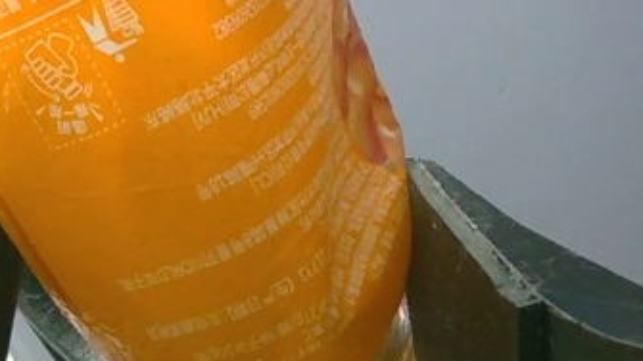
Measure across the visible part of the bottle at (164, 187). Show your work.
Real span ≈ 5.8 cm
Edges: (25, 257), (377, 81)
Apparent span = √((377 − 25)² + (257 − 81)²) = 394 px
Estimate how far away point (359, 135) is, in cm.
12.5
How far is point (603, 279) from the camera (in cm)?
9.0
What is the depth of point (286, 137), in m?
0.11
